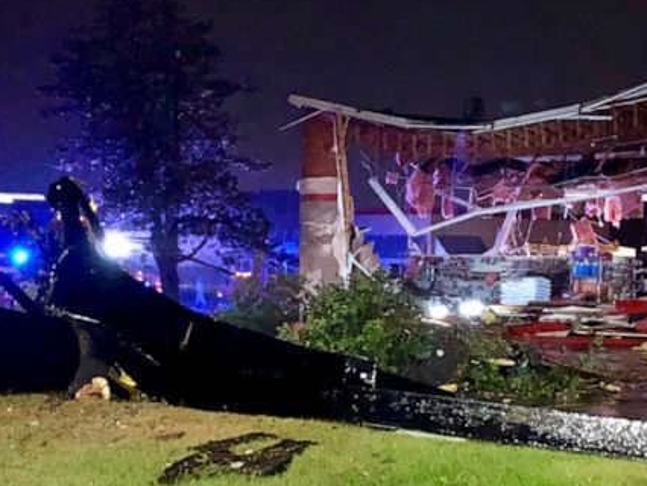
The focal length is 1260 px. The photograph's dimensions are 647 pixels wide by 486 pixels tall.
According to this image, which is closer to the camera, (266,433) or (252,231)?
(266,433)

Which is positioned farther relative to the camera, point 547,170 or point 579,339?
point 547,170

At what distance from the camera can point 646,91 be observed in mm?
26012

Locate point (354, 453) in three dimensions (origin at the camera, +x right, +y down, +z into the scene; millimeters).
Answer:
(229, 1542, 9168)

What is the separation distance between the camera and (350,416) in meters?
11.6

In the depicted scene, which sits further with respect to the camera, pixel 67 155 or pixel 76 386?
pixel 67 155

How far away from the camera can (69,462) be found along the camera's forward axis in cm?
980

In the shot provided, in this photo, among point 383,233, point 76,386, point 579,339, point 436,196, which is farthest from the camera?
point 383,233

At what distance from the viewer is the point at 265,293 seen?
19.6 m

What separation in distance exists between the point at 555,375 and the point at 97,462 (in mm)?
6296

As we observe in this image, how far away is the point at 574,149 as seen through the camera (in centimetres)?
2999

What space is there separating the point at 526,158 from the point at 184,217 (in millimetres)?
8730

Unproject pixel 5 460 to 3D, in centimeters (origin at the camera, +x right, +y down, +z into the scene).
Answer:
(-259, 177, 1005)

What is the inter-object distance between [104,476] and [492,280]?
65.3ft

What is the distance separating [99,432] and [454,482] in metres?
3.80

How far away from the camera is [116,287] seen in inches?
513

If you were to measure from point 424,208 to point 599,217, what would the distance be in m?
4.73

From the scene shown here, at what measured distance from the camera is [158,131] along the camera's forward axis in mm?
28694

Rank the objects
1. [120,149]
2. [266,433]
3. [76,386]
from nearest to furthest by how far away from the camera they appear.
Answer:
1. [266,433]
2. [76,386]
3. [120,149]

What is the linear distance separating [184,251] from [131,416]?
19.7m

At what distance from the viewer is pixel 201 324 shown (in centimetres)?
1277

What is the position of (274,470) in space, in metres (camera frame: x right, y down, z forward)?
(-0.35, 1.62, 8.88)

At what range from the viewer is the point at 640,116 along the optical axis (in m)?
27.7
